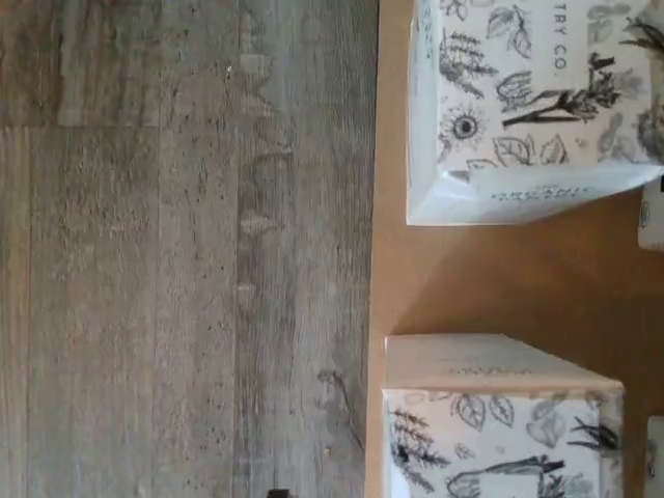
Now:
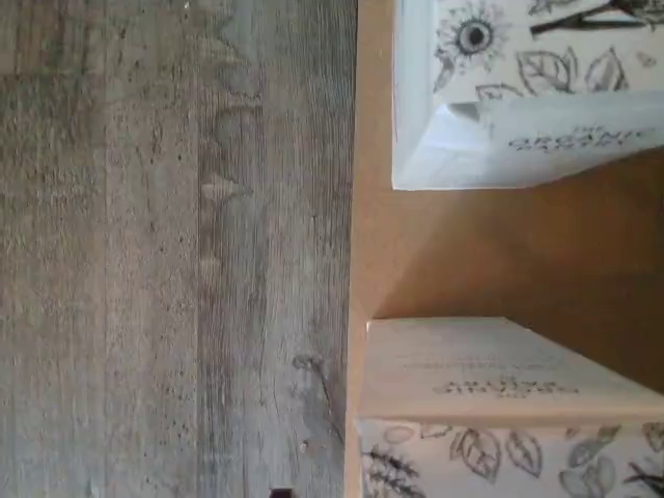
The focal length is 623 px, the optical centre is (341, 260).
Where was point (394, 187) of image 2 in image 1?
[408, 223]
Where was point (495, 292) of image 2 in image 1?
[494, 312]
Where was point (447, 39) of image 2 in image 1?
[447, 128]
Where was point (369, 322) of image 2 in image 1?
[387, 338]
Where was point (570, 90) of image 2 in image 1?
[529, 163]
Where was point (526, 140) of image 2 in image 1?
[504, 194]
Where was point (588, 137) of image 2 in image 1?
[548, 192]
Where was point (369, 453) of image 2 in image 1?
[394, 412]
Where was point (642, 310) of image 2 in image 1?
[621, 329]
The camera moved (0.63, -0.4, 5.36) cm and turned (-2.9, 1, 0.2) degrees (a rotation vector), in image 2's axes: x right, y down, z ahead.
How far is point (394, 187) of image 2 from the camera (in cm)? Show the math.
In image 1: (408, 223)
Lens distortion: small
Corrected for the turn = (408, 223) rotated by (2.9, -1, -0.2) degrees = (397, 191)
Parallax in y = 191 - 187 = 4 px, too small to triangulate
Depth by eye: about 29.7 cm
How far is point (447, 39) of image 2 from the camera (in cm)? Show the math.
In image 1: (447, 128)
Lens distortion: small
Corrected for the turn = (447, 128) rotated by (2.9, -1, -0.2) degrees = (437, 95)
Parallax in y = 95 - 39 = 56 px
Pixels from centre = 95 - 260 = -165 px
Depth = (focal length * move down - pixels from centre * move ahead) / parallax = (623 * (-0.4) - (-165) * 5.36) / 56 = (-249.2 - (-884.4)) / 56 = 635.2 / 56 = 11.3 cm
